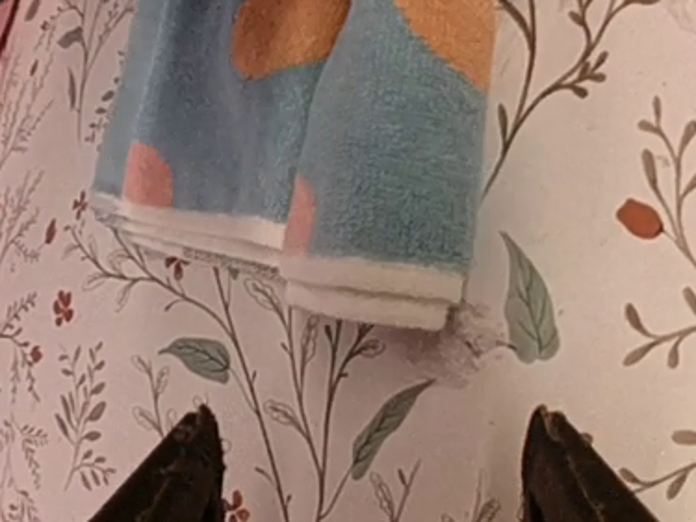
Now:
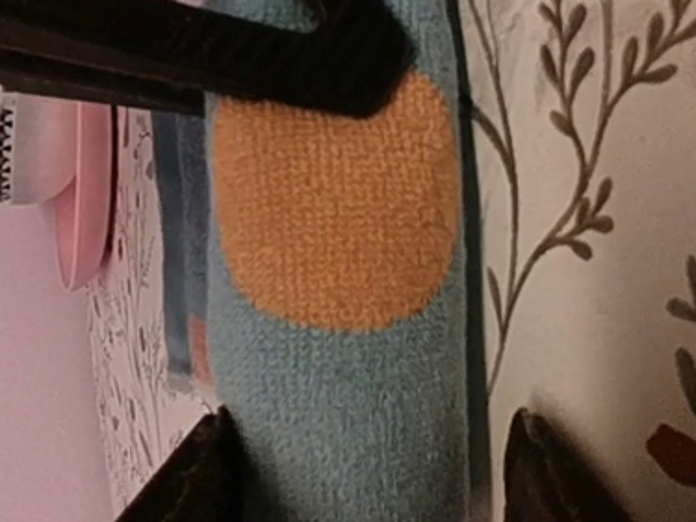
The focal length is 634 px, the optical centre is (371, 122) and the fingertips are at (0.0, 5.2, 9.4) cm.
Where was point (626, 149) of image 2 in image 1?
[620, 36]
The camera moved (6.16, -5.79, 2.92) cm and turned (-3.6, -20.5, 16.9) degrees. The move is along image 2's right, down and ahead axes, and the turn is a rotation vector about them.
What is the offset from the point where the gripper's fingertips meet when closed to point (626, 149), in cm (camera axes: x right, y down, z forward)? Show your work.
Same point in image 1: (620, 36)
Lens distortion: large, but it has little effect on this depth
With the camera's turn undone = (620, 36) rotated by (3.6, 20.5, -16.9) degrees = (887, -157)
Disparity in y = -157 - 149 = -306 px
Pixels from centre = -157 - 122 = -279 px
Depth = (focal length × move down - pixels from centre × move ahead) / disparity = (634 × (-5.79) - (-279) × 2.92) / (-306) = (-3670.86 - (-814.68)) / (-306) = -2856.18 / (-306) = 9.3 cm
Right of the camera ≈ 4.0 cm
Down from the camera ≈ 0.4 cm
From the fingertips = (right, down, depth) - fingertips = (4.0, 0.4, 9.3) - (0.0, 5.2, 9.4) = (4.0, -4.8, -0.1) cm
Between the fingers? no
